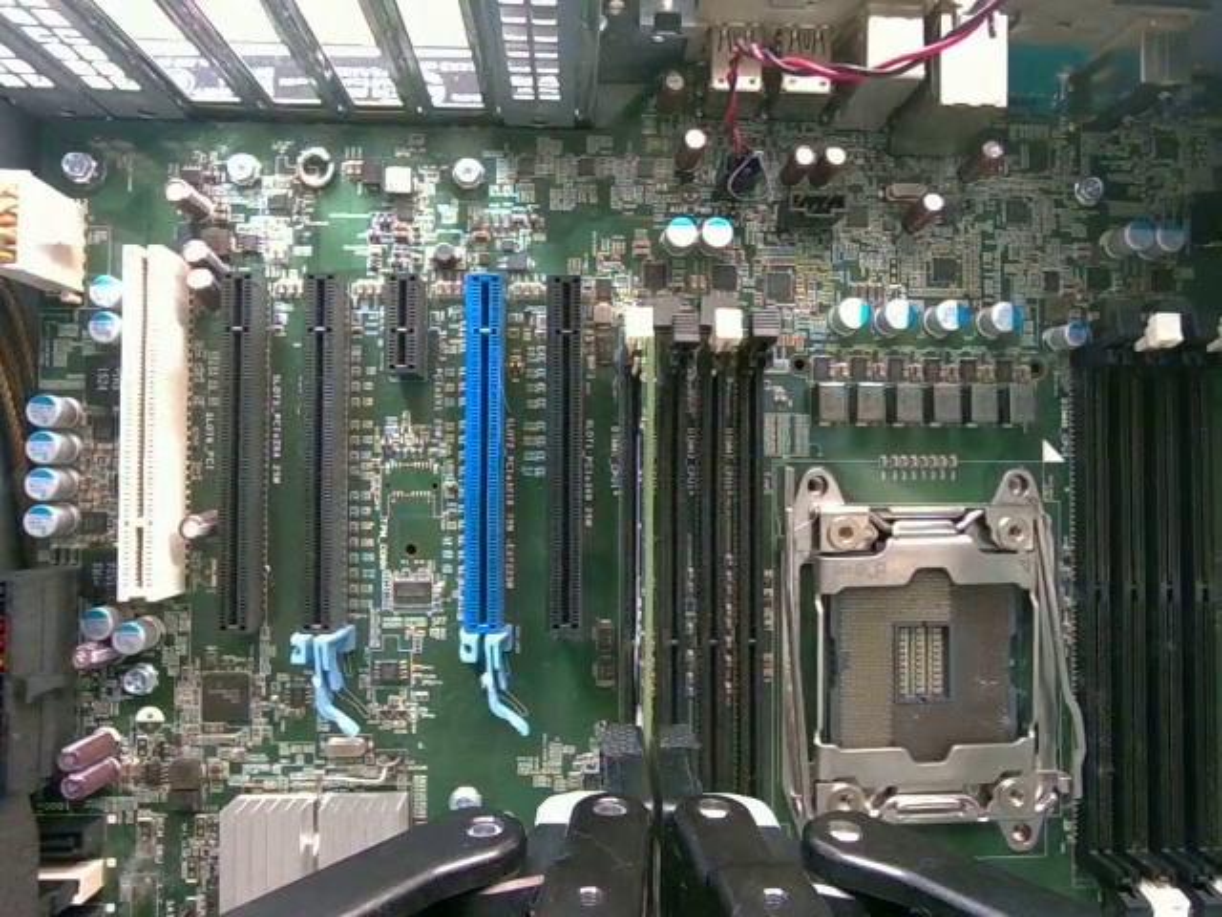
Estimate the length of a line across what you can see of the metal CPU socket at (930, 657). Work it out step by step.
Actual size ≈ 8.3 cm
Endpoints: (929, 821), (932, 506)
Apparent size = √((932 - 929)² + (821 - 506)²) = 315 px
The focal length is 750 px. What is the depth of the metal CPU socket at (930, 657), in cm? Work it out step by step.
Depth = focal length · actual size / apparent size = 750 · 8.3 / 315 = 19.8 cm
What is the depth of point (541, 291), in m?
0.199
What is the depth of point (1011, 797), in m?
0.198
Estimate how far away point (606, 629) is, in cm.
19.7
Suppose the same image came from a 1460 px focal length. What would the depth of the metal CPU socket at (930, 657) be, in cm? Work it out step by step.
Depth = focal length · actual size / apparent size = 1460 · 8.3 / 315 = 38.5 cm
